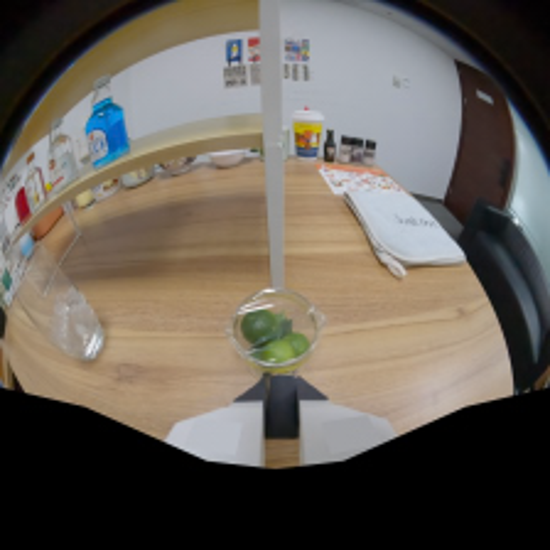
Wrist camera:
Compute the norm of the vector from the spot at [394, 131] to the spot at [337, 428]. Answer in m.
2.348
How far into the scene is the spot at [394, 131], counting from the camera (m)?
1.478
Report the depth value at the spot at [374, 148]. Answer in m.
0.480
